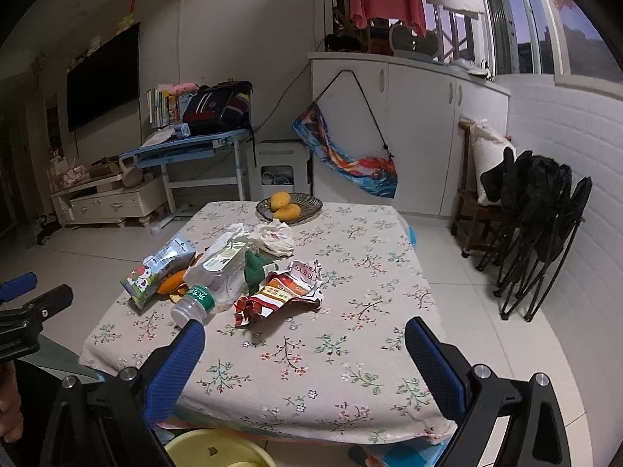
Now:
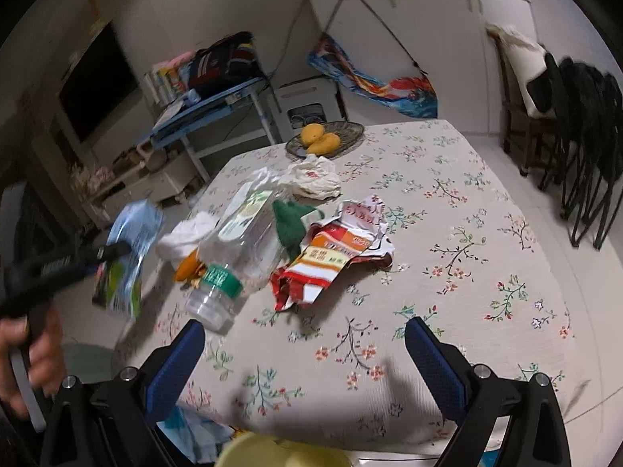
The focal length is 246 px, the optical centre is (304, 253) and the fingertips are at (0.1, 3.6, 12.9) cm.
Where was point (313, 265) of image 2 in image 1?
[269, 296]
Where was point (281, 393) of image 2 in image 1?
[234, 378]
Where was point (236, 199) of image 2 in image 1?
[219, 242]
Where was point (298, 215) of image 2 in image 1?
[261, 264]
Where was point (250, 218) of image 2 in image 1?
[228, 259]
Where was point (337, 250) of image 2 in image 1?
[285, 291]
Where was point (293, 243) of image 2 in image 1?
[255, 283]
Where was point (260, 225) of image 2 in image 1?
[234, 265]
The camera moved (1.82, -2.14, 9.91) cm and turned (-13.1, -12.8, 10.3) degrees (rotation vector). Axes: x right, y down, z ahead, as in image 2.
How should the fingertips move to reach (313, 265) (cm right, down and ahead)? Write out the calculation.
In image 1: (269, 296)
Lens distortion: small
Without the rotation = (269, 296) rotated by (13.1, 12.8, -10.3) degrees = (327, 240)
Disparity in y = 240 − 265 = -25 px
Pixels from centre = 240 − 253 = -13 px
Depth = (focal length × move down − pixels from centre × move ahead) / disparity = (246 × (-2.14) − (-13) × 9.91) / (-25) = (-526.44 − (-128.83)) / (-25) = -397.61 / (-25) = 15.9 cm
Right of the camera = (x − centre x) × depth / focal length = (313 − 304) × 15.9 / 246 = 0.6 cm
Down from the camera = (y − centre y) × depth / focal length = (265 − 253) × 15.9 / 246 = 0.8 cm
Offset = (right, down, depth) − fingertips = (0.6, 0.8, 15.9) − (0.1, 3.6, 12.9) = (0.5, -2.8, 3.0) cm
Between the fingers? no
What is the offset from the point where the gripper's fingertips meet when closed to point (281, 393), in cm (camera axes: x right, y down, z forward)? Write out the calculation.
In image 1: (234, 378)
Lens distortion: noticeable, but triangulation still works here
Without the rotation = (234, 378) rotated by (13.1, 12.8, -10.3) degrees = (310, 316)
Disparity in y = 316 − 393 = -77 px
Pixels from centre = 316 − 253 = 63 px
Depth = (focal length × move down − pixels from centre × move ahead) / disparity = (246 × (-2.14) − 63 × 9.91) / (-77) = (-526.44 − 624.33) / (-77) = -1150.77 / (-77) = 14.9 cm
Right of the camera ≈ -1.6 cm
Down from the camera ≈ 9.6 cm
Offset = (right, down, depth) − fingertips = (-1.6, 9.6, 14.9) − (0.1, 3.6, 12.9) = (-1.7, 6.0, 2.0) cm
Between the fingers? no
